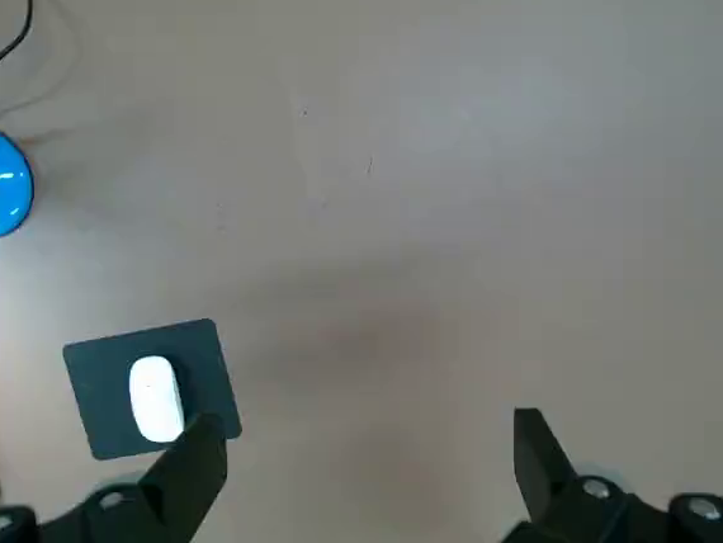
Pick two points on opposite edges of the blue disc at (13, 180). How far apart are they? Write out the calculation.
Physical span ≈ 10.7 cm
Opposite edges: (13, 142), (13, 230)
Span in pixels = 230 - 142 = 88 px
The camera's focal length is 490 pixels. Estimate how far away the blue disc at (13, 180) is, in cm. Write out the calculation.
Distance from the camera = focal length * physical span / span in pixels = 490 * 10.7 / 88 = 59.6 cm
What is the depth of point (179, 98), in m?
0.583
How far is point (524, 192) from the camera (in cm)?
57.9
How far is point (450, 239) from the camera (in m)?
0.591
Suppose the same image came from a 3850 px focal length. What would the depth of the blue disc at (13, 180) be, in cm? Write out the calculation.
Distance from the camera = focal length * physical span / span in pixels = 3850 * 10.7 / 88 = 468.1 cm
